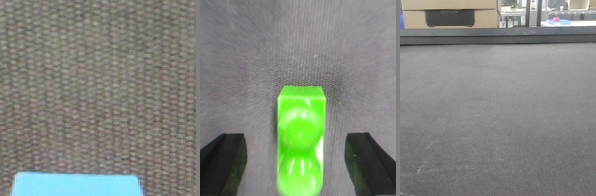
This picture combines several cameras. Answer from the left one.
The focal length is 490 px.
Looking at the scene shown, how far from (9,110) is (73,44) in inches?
1.12

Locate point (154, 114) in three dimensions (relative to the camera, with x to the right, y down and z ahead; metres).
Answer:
(0.017, 0.005, 0.150)

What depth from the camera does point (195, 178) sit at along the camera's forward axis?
0.154 meters

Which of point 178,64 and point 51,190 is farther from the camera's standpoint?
point 178,64

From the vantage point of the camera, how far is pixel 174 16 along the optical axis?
14.4 cm

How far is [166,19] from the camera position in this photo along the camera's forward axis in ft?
0.475

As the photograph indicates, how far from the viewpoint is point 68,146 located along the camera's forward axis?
15.2 centimetres

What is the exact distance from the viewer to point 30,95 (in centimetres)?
14.9

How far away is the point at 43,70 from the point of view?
14.7 cm

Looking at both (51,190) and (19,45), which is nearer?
(51,190)

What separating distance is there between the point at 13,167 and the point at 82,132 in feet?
0.082

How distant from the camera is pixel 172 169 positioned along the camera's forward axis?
15.4 centimetres

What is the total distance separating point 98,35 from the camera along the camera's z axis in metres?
0.146

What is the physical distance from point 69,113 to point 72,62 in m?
0.016

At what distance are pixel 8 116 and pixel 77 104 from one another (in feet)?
0.071

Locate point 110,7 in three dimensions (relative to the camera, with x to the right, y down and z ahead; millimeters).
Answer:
(4, -26, 144)

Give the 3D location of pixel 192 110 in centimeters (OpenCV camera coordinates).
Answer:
(2.9, 0.4, 15.0)

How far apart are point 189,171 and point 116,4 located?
0.056 metres

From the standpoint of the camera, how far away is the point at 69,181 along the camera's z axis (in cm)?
10.4

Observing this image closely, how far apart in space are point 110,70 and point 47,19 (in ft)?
0.079
